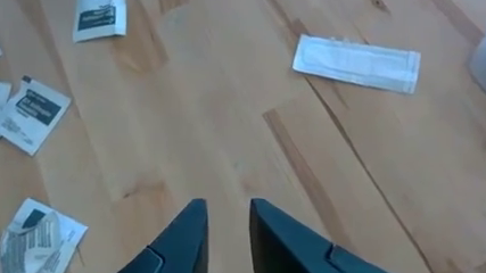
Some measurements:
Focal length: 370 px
Operator: Estimate depth: the long narrow pale strip packet at <370, 66>.
Robot: The long narrow pale strip packet at <370, 66> sits about 28.2 cm away.
Operator: Can you estimate how long the long narrow pale strip packet at <370, 66> is?
Robot: close to 9.1 cm
